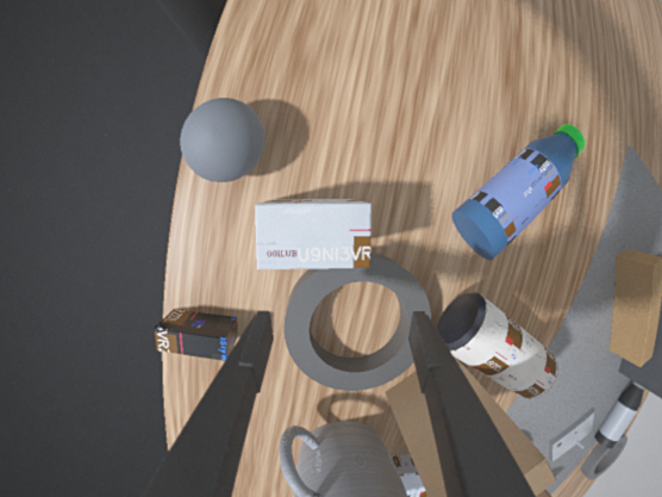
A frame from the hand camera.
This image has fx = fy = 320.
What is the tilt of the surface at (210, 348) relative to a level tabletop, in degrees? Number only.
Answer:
0
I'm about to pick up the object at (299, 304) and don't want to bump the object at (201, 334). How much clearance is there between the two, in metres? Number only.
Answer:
0.04
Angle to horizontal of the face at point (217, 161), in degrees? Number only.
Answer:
37
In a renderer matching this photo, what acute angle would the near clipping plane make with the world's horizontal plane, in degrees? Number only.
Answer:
11
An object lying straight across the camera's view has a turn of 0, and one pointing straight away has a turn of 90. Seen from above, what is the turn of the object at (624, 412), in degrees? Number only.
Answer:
68
